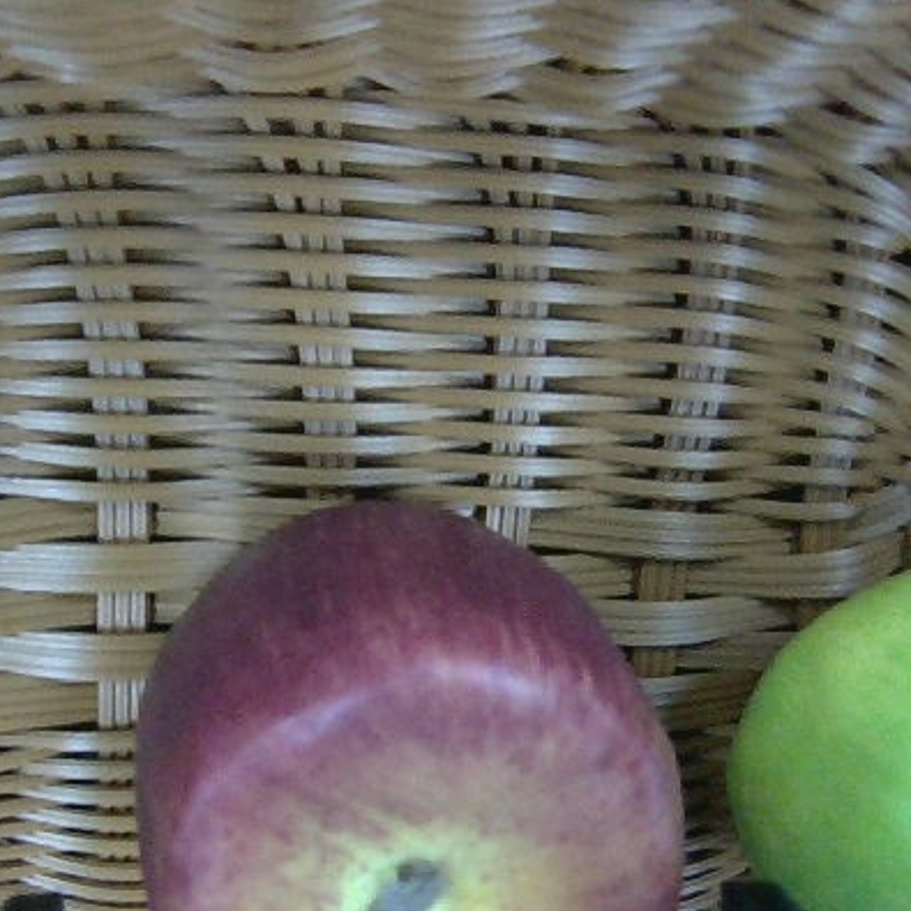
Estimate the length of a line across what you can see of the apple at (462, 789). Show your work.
Physical size ≈ 6.9 cm
Opposite edges: (137, 789), (679, 789)
Size in the image = 679 - 137 = 542 px
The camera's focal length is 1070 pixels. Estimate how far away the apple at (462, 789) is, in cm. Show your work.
Depth = focal length × physical size / size in the image = 1070 × 6.9 / 542 = 13.6 cm
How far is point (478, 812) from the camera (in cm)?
12.6
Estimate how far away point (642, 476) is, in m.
0.191
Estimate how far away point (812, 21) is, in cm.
14.6
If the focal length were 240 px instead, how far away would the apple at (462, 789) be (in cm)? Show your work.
Depth = focal length × physical size / size in the image = 240 × 6.9 / 542 = 3.1 cm
